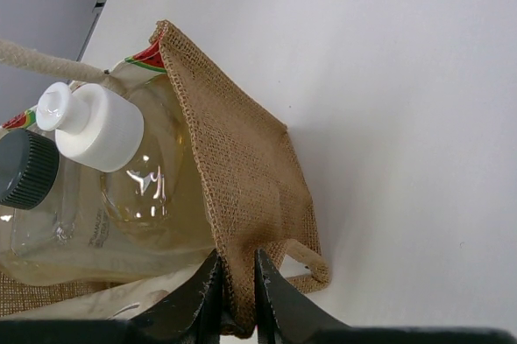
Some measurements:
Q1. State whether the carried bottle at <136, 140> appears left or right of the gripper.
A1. Left

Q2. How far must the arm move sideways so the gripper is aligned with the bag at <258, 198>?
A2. 0.9 cm to the right

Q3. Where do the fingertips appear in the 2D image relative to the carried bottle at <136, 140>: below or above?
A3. Below

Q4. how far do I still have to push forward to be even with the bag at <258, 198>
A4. 2.9 cm

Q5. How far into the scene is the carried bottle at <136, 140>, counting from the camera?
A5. 13.7 cm

